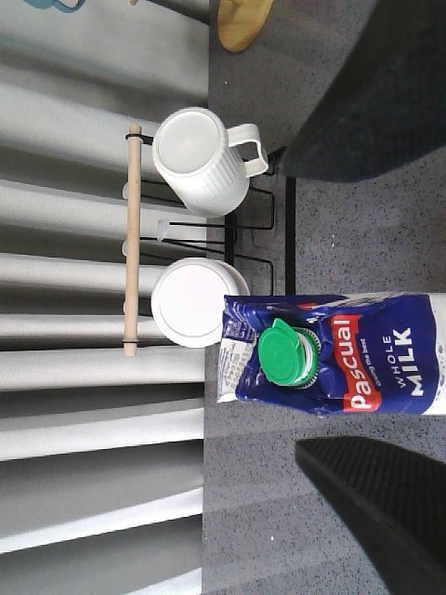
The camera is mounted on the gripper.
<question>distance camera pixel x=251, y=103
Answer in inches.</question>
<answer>Around 24 inches.</answer>
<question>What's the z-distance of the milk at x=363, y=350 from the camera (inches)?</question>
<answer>Around 9 inches.</answer>
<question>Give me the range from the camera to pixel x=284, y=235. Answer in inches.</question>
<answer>Around 21 inches.</answer>
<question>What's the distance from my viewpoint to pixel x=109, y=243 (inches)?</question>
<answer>Around 25 inches.</answer>
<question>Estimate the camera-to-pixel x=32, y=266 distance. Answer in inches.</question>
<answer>Around 22 inches.</answer>
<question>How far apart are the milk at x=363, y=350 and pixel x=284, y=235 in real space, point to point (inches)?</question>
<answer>Around 12 inches.</answer>
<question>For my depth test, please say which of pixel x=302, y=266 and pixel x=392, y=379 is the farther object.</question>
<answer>Pixel x=302, y=266.</answer>
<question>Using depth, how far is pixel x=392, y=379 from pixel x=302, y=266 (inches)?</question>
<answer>Around 11 inches.</answer>
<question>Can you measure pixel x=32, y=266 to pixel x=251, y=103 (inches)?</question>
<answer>Around 14 inches.</answer>
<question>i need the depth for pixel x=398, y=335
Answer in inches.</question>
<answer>Around 10 inches.</answer>
